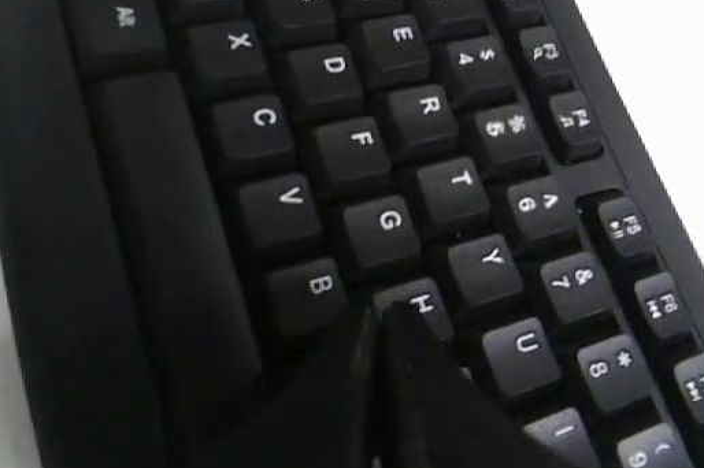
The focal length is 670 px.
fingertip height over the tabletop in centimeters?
2.9 cm
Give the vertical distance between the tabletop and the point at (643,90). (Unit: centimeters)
0.0 cm
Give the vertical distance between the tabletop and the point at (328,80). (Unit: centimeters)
2.0 cm
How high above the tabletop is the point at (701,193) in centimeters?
0.0 cm
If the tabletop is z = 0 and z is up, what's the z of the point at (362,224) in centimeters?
2.1 cm
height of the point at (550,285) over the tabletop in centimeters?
2.3 cm
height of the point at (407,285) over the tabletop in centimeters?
2.2 cm
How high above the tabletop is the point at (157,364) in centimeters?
1.7 cm
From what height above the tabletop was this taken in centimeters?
14.7 cm
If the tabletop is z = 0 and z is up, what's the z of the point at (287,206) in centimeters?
2.0 cm
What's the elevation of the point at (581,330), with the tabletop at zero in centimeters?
2.1 cm
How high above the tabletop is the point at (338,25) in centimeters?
1.8 cm
